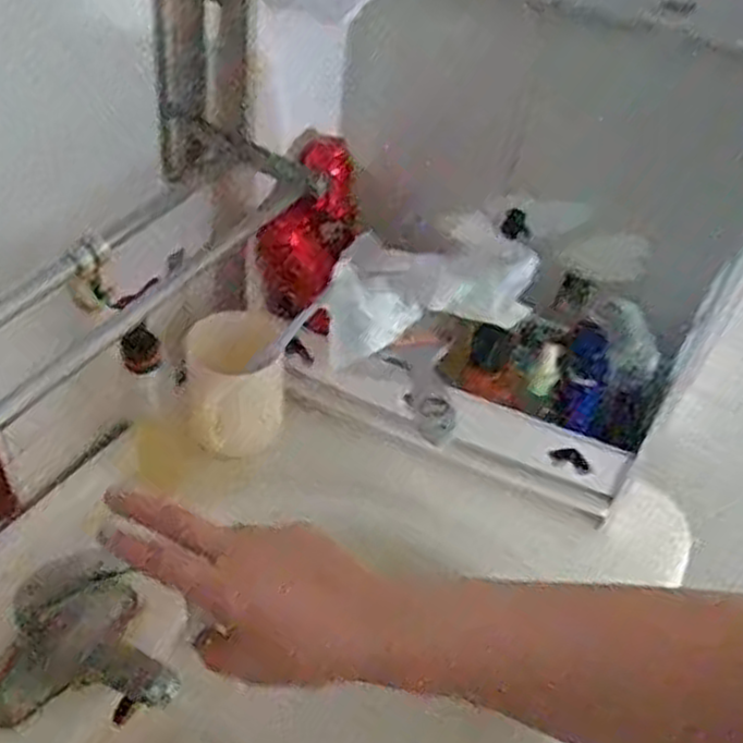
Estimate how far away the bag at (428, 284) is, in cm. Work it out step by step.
Edges: (319, 308), (538, 257)
True size ≈ 17.6 cm
Size in the image = √((538 - 319)² + (308 - 257)²) = 225 px
Focal length ≈ 860 px
Depth = focal length × true size / size in the image = 860 × 17.6 / 225 = 67.3 cm
